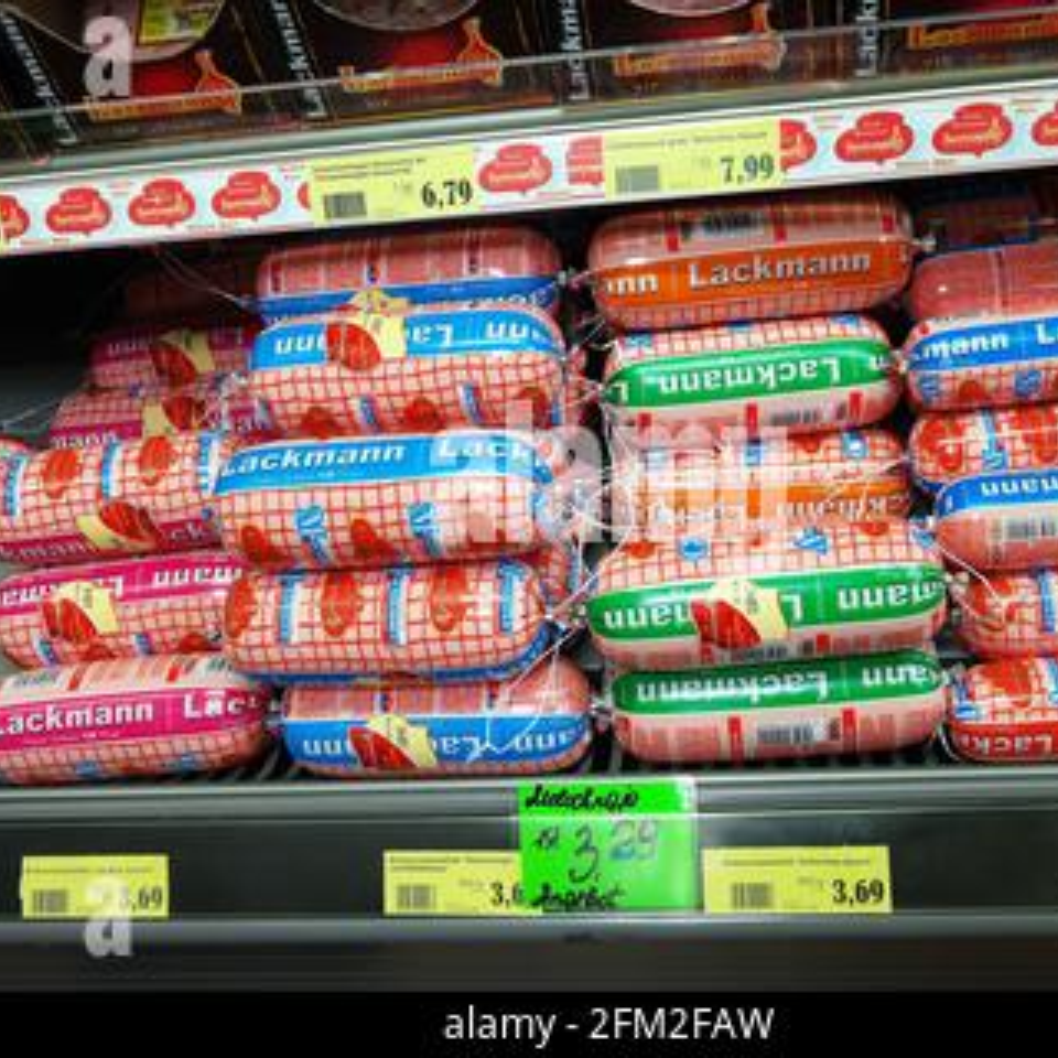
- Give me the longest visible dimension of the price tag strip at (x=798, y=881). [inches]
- 3.5 inches
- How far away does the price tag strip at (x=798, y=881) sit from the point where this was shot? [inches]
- 26.8 inches
